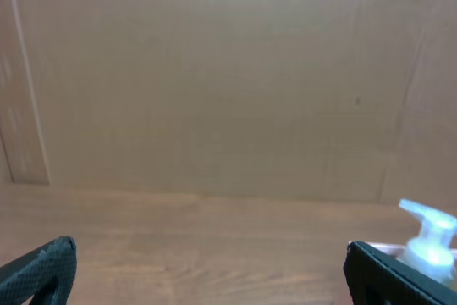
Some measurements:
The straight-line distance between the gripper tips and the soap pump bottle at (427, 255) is 12.1in.
